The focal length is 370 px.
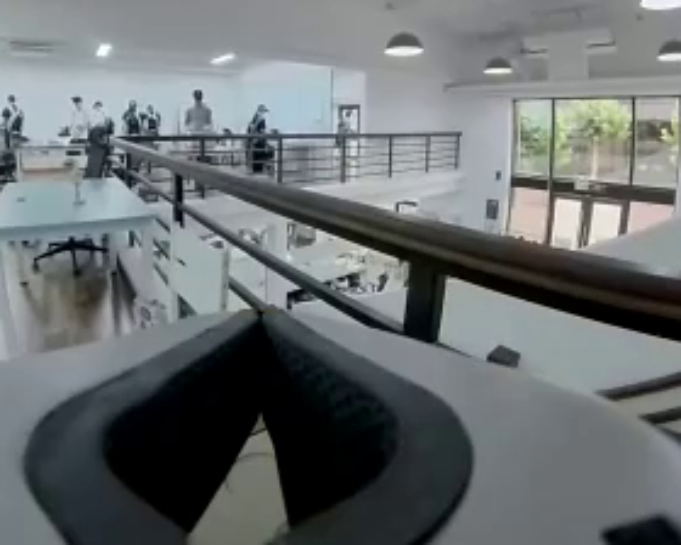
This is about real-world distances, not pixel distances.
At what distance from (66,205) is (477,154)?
7148 mm

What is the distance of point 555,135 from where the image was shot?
6.120 meters

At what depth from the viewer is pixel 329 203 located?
861 millimetres

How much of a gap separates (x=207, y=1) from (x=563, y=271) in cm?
499.1

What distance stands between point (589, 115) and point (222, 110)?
20.450 feet

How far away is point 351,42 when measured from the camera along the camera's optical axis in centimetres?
518.7

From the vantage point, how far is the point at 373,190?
21.280ft

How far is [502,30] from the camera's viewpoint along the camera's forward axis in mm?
5757

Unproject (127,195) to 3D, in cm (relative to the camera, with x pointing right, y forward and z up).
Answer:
(-127.0, 196.6, 39.4)

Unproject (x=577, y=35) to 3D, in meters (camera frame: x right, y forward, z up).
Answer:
(4.044, 4.785, 3.363)

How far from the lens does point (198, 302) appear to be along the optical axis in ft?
3.778

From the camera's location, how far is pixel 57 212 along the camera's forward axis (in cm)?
149.2

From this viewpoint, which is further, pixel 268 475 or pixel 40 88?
pixel 40 88

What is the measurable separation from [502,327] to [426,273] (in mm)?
1912

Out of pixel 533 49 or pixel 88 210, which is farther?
pixel 533 49

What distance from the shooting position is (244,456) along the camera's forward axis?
1.624 ft

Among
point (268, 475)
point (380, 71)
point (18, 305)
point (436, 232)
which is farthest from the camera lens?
point (380, 71)

